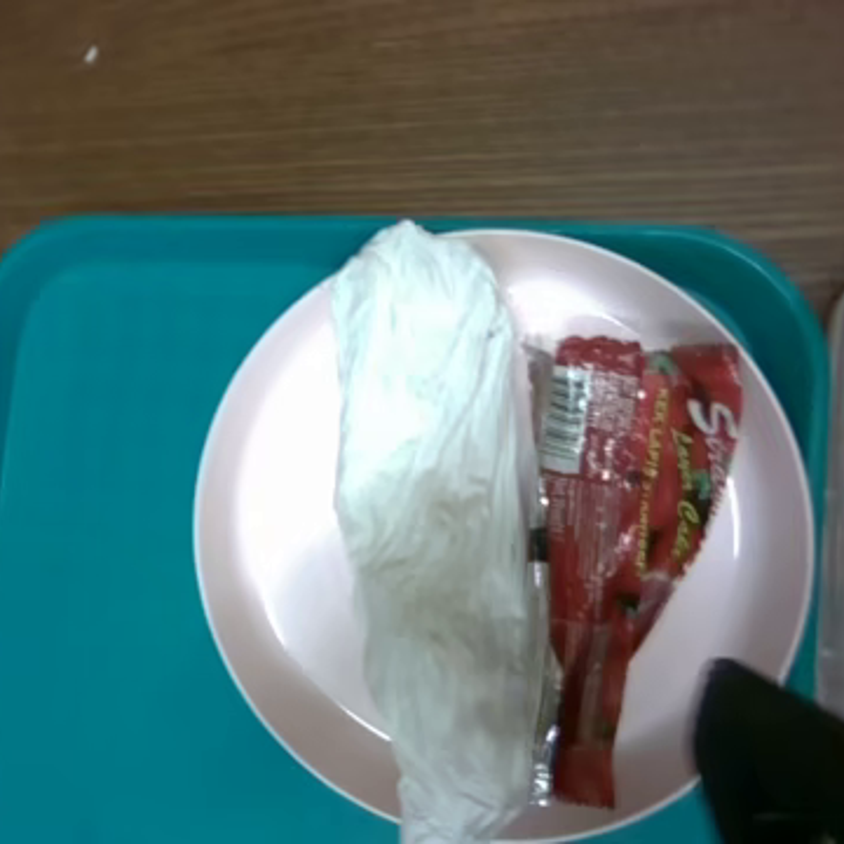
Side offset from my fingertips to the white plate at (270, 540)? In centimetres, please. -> left by 2.2
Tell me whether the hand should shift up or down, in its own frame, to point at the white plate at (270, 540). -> down
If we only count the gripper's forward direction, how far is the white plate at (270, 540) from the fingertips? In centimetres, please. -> 14.6
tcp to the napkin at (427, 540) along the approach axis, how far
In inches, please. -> 5.0
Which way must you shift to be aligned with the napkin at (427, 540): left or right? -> right
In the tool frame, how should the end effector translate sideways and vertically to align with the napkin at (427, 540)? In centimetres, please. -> right by 2.9, down by 6.0
